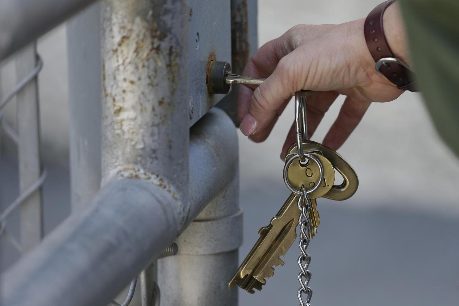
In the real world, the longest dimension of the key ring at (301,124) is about 54 millimetres.
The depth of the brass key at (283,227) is 652 millimetres.
